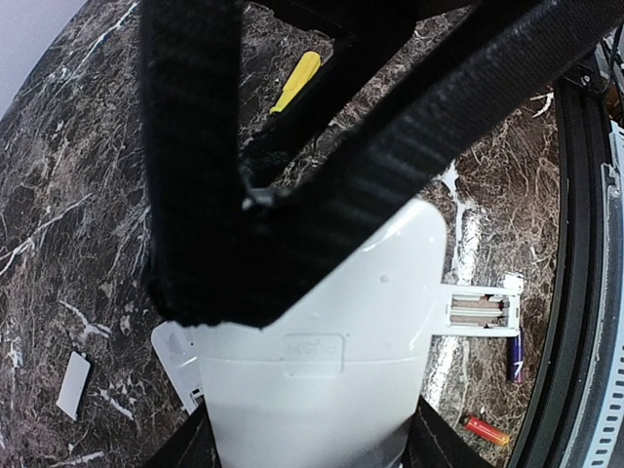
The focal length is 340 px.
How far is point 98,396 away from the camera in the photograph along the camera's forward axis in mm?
226

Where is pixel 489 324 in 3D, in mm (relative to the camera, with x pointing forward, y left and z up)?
(202, -129, -61)

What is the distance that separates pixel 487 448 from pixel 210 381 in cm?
24.2

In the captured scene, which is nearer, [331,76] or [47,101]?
[331,76]

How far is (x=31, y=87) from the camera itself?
0.341 m

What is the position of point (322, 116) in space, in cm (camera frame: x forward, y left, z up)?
(8.7, -0.5, 3.2)

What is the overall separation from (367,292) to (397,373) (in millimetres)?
22

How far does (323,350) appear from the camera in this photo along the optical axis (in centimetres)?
6.7

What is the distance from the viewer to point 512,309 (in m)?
0.203

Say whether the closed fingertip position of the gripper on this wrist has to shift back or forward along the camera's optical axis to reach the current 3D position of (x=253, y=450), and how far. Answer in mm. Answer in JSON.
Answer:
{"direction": "back", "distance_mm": 18}

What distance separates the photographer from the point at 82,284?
25.4 centimetres

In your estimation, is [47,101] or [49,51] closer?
[47,101]

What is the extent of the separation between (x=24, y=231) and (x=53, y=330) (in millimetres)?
119

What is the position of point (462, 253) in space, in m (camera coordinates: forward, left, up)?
(0.236, -0.121, -0.014)

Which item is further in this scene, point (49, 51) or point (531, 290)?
point (49, 51)

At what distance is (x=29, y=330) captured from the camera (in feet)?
0.805

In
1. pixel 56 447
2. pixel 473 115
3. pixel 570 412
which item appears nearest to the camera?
pixel 473 115

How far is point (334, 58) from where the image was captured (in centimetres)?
8.3

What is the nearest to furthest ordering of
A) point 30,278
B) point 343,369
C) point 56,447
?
point 343,369 → point 56,447 → point 30,278

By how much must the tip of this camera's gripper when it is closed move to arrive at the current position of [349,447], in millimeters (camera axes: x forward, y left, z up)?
(-18, -9, -1)

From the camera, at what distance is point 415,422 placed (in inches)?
3.03

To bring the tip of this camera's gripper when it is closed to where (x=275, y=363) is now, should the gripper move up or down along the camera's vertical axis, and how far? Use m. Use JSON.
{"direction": "up", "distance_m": 0.027}

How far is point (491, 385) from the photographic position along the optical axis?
0.678 ft

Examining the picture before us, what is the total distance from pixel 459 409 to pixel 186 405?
0.197 meters

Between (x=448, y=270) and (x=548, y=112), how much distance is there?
21.2 centimetres

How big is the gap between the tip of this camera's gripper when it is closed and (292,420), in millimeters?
24

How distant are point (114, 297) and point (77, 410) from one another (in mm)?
114
